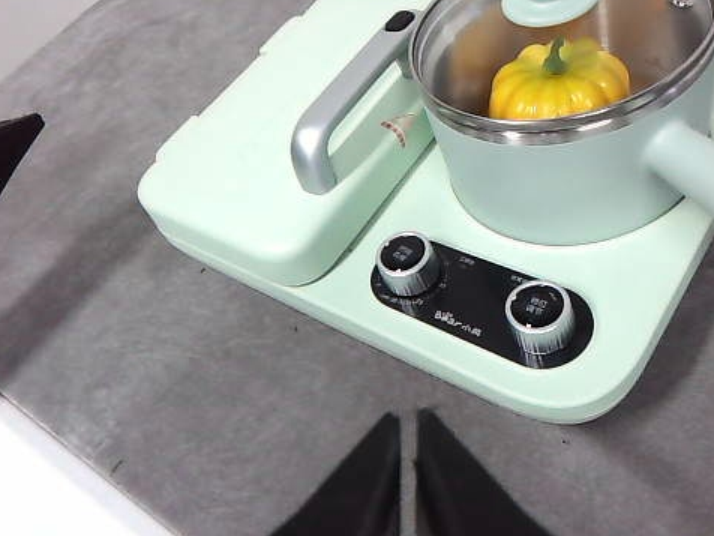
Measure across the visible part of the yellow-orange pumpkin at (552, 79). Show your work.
Actual size ≈ 7.6 cm
Edges: (491, 90), (626, 67)
Size in pixels = √((626 − 491)² + (90 − 67)²) = 137 px
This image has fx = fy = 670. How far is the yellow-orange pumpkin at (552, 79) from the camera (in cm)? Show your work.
Distance = focal length × actual size / size in pixels = 670 × 7.6 / 137 = 37.2 cm
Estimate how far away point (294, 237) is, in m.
0.400
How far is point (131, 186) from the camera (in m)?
0.620
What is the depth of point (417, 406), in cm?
40.6
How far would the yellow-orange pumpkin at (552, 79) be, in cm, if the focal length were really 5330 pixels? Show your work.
Distance = focal length × actual size / size in pixels = 5330 × 7.6 / 137 = 295.7 cm
